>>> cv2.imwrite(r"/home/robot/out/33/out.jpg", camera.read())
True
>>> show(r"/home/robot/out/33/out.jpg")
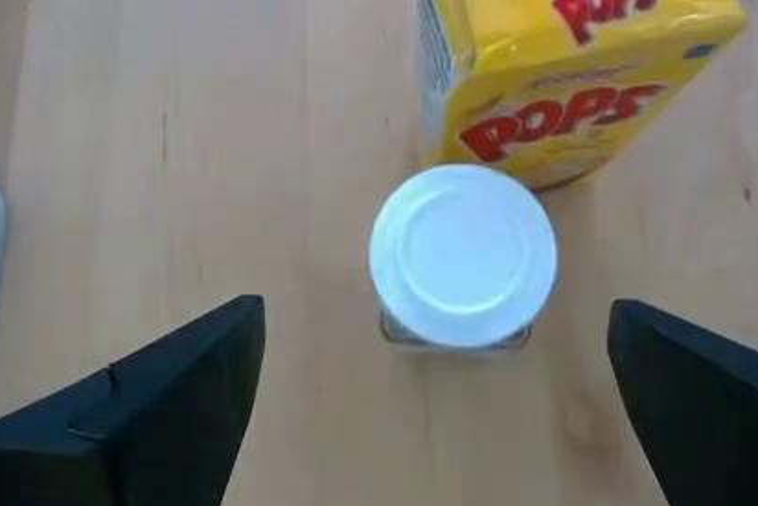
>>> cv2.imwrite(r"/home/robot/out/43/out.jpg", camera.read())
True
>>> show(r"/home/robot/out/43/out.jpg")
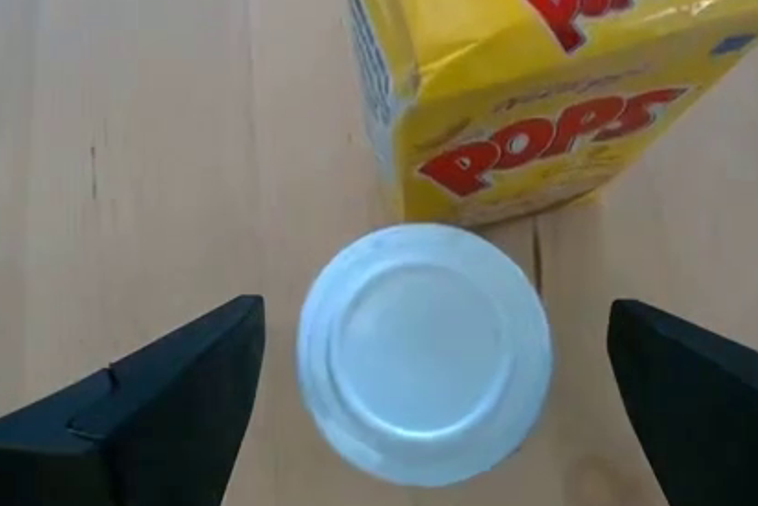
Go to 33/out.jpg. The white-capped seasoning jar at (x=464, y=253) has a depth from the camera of 14.2 centimeters.
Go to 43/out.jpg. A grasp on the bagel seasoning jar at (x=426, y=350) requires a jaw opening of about 4.4 centimeters.
